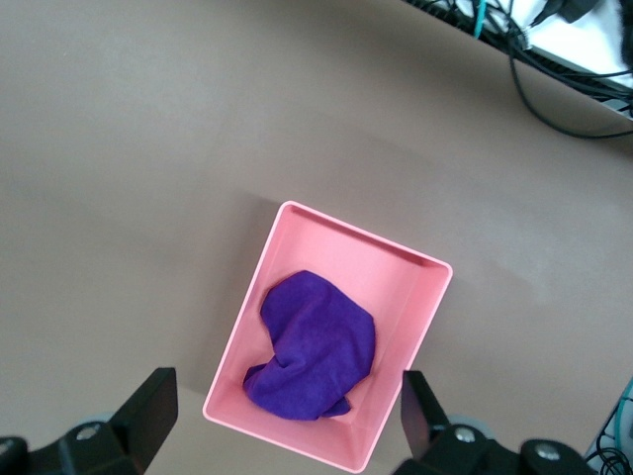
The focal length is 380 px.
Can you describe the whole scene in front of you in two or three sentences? I'm looking down at a smooth greyish-beige surface with a pink rectangular tray on it, and a crumpled purple cloth is lying inside the tray. The two black fingers of my gripper reach in from the bottom left and bottom right. Dark cables are bunched in the top right corner, with a few more wires in the bottom right corner.
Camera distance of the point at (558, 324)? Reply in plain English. I'd say 61.0 cm.
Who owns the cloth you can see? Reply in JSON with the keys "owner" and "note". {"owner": null, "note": "I can't tell who owns the cloth from the image."}
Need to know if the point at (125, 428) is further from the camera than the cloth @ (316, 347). Nope
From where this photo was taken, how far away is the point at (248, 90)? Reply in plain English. Somewhere near 57.0 cm.
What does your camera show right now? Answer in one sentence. A purple cloth lies in a pink rectangular tray on a plain greyish-beige surface, with black gripper fingers at the bottom and dark cables at the right edge.
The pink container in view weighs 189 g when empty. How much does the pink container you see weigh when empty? 189 g
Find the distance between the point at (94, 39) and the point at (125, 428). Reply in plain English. I get 63.4 cm.
